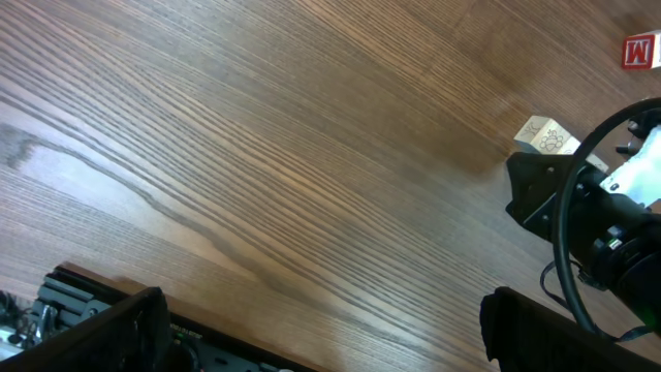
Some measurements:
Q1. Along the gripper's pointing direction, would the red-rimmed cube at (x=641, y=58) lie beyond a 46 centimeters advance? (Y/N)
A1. N

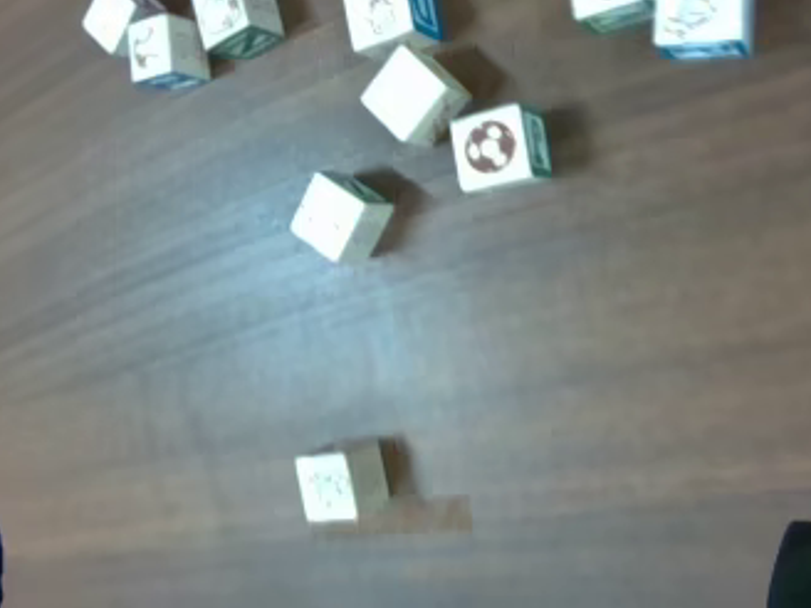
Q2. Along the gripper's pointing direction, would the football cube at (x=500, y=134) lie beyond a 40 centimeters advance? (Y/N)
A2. N

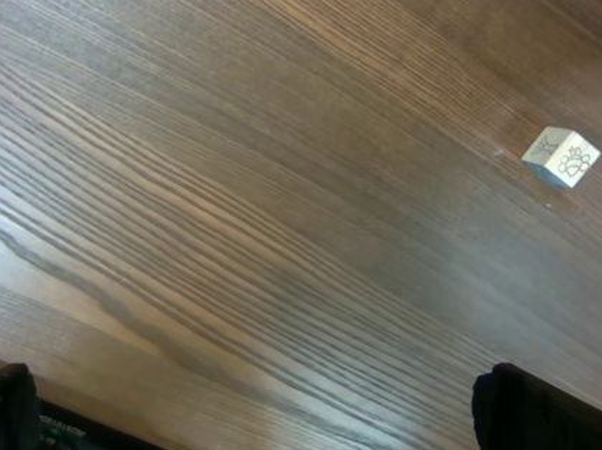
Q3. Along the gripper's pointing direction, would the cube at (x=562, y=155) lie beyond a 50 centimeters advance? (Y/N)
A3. N

